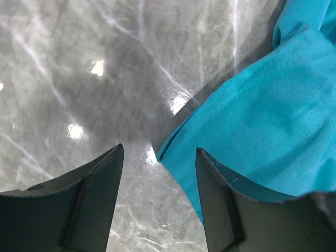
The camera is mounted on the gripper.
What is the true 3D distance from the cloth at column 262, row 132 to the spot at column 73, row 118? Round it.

14 cm

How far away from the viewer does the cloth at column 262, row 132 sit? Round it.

16 cm

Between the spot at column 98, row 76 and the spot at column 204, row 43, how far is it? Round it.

8 cm

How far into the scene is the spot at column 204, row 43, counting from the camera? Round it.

15 cm

